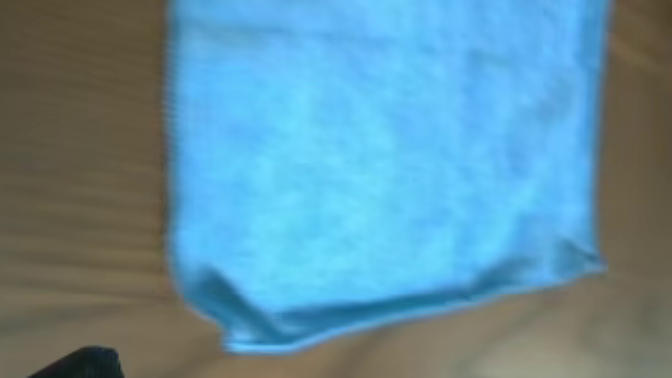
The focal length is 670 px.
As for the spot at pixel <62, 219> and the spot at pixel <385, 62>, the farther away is the spot at pixel <385, 62>.
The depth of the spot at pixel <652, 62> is 52.4 centimeters.
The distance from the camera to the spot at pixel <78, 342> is 27.8 centimeters.
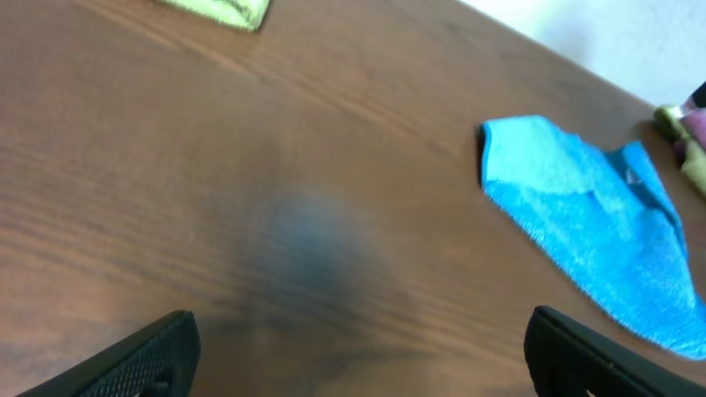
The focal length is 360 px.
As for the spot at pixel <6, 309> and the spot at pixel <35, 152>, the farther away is the spot at pixel <35, 152>.
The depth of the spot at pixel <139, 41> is 26.0 centimeters.
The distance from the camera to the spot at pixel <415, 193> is 29.7 centimeters.
